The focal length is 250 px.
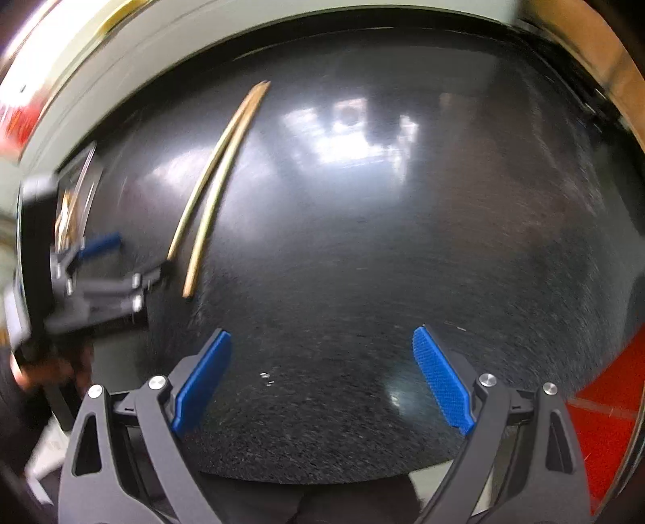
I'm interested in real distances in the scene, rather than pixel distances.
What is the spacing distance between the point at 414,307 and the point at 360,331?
0.038 m

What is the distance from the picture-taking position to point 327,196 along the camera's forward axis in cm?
17.7

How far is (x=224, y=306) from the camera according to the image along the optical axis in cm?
17.1

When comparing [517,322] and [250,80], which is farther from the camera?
[250,80]

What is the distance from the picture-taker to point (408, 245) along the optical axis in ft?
0.527

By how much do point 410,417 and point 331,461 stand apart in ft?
0.210

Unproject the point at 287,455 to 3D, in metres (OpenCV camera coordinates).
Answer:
(-0.027, 0.138, 0.140)

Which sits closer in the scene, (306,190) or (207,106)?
(306,190)

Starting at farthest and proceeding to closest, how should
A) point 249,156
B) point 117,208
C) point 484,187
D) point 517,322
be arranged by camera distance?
point 117,208
point 249,156
point 484,187
point 517,322

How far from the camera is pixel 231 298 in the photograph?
0.171m

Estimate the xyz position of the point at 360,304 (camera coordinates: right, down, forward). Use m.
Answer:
(0.024, 0.025, 0.157)

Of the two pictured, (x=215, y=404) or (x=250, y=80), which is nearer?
(x=215, y=404)

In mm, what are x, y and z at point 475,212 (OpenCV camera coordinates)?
(113, -40, 158)

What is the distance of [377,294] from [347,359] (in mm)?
46

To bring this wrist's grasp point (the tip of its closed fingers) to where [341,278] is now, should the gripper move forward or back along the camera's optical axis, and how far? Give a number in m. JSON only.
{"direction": "forward", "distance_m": 0.033}

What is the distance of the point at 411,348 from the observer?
0.146 meters

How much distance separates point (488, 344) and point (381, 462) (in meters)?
0.111

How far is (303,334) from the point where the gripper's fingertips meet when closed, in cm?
3.4

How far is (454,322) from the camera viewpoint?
0.476 ft

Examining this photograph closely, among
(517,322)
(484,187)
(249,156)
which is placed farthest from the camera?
(249,156)

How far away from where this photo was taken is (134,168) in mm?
232

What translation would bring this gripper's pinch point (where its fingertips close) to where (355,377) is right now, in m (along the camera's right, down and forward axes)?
(0.019, 0.036, 0.018)

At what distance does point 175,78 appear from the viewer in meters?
0.263

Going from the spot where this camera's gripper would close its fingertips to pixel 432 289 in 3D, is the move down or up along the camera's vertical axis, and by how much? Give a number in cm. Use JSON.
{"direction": "up", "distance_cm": 2.1}

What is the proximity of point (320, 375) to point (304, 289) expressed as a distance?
0.192ft

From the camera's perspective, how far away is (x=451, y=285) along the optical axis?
5.92 inches

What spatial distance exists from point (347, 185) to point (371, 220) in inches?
1.29
